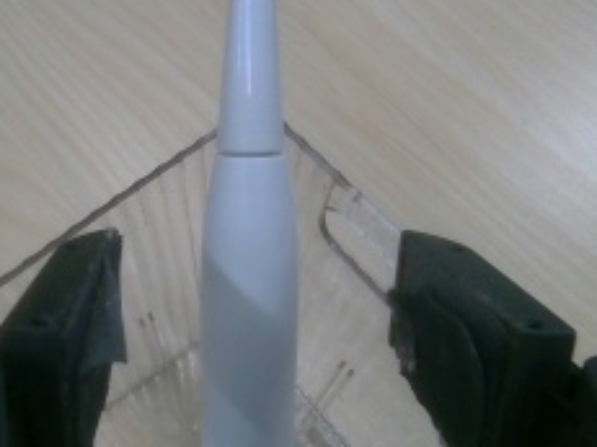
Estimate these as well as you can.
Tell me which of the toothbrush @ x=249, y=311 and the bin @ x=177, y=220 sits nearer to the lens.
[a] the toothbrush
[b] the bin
[a]
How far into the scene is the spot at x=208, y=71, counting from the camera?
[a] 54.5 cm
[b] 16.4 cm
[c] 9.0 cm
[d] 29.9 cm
[d]
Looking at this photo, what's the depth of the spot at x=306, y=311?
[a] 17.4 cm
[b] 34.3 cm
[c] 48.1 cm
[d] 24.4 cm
[a]
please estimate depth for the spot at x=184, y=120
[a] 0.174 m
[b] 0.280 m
[b]
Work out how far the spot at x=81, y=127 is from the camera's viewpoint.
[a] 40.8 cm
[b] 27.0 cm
[b]
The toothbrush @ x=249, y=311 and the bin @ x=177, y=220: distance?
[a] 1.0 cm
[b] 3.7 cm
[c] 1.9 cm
[b]
